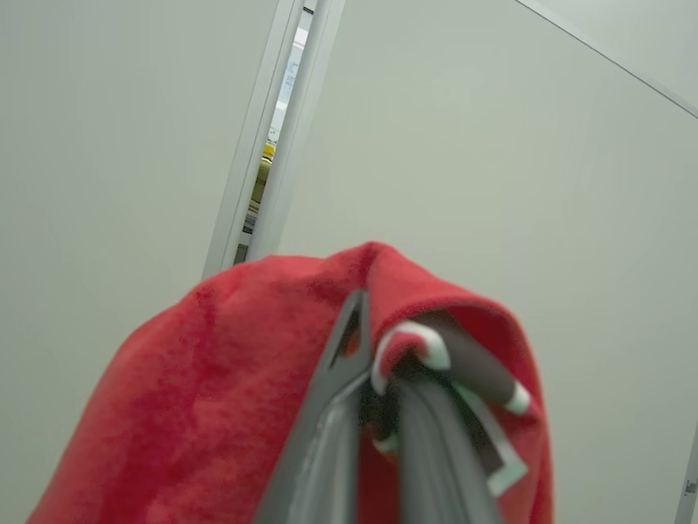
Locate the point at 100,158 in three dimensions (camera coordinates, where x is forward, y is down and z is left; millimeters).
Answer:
(485, -110, 264)

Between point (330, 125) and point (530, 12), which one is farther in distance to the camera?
point (530, 12)

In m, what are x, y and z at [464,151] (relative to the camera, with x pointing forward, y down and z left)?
(0.655, -0.167, -0.175)

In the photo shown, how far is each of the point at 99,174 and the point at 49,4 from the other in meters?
0.17

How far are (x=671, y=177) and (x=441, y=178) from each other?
55.7cm

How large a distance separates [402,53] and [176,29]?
28.6 centimetres

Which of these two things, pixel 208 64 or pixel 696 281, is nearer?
pixel 208 64

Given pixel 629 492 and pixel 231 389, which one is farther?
pixel 629 492

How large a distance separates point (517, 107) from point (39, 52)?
62.5cm

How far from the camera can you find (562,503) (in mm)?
772

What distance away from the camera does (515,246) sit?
699mm

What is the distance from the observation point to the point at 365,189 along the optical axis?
0.60 metres

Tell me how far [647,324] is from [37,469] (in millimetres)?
1015

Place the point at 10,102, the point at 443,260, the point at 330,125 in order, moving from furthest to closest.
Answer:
1. the point at 443,260
2. the point at 330,125
3. the point at 10,102

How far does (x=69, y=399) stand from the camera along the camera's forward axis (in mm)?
480

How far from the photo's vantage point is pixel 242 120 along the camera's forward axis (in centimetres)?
54.2

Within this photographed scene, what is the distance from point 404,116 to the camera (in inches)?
24.24

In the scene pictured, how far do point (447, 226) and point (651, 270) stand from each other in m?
0.50

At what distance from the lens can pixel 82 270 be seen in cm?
48.1

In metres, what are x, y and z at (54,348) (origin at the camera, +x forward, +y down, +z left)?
(0.473, 0.091, 0.311)

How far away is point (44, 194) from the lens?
46.6 centimetres

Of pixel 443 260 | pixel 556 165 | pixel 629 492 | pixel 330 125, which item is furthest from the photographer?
pixel 629 492

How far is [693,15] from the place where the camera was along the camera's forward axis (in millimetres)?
838
